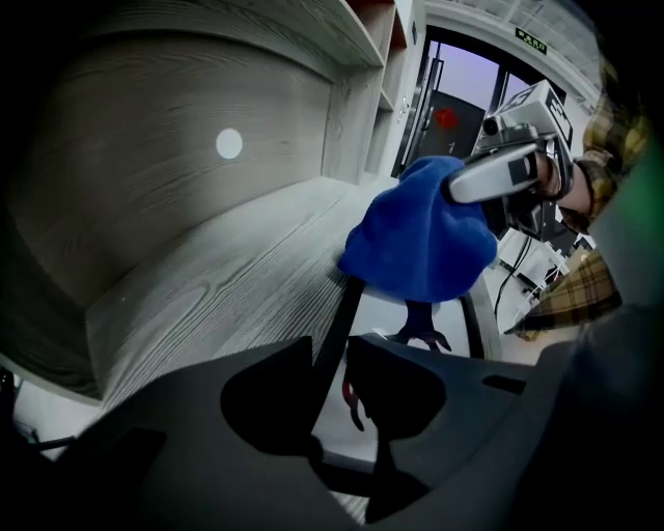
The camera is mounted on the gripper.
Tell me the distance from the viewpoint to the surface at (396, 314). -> The depth is 13.8 centimetres.
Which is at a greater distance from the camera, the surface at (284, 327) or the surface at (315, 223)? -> Farther: the surface at (315, 223)
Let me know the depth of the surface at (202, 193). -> Depth: 19.1 centimetres.
